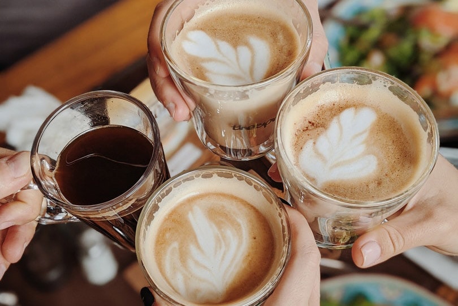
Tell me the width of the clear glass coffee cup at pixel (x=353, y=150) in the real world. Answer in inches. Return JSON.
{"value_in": 3.4}
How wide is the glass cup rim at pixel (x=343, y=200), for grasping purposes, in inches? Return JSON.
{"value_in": 3.3}
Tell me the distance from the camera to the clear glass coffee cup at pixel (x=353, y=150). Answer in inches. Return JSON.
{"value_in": 14.6}
